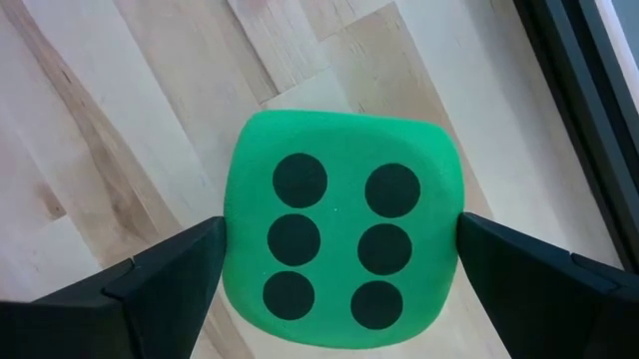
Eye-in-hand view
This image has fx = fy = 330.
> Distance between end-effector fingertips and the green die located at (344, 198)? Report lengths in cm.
That's about 1.5cm.
